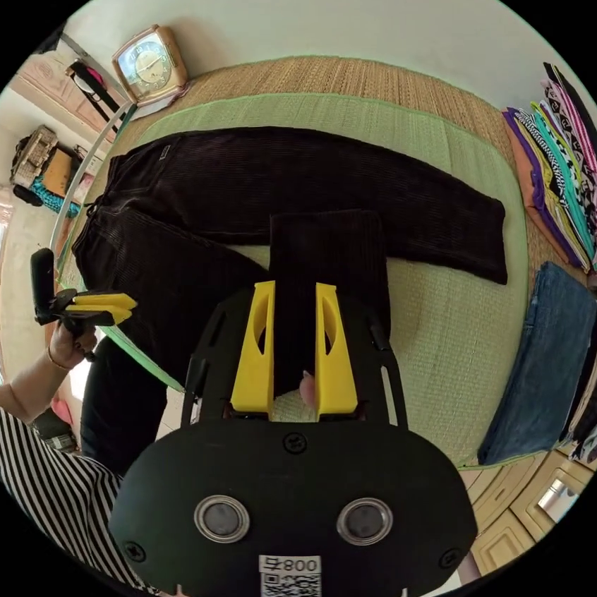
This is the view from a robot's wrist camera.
**Question:** Does the surface at (195, 128) lie farther from the camera than the surface at (425, 213)? Write 1 for yes and 0 for no.
**Answer:** 1

**Question:** Which of the surface at (230, 147) and the surface at (437, 281) is at the front, depth-wise?
**Answer:** surface at (437, 281)

**Question:** distance camera the surface at (217, 142)
I need it in metres. Round it. Number only.
**Answer:** 0.32

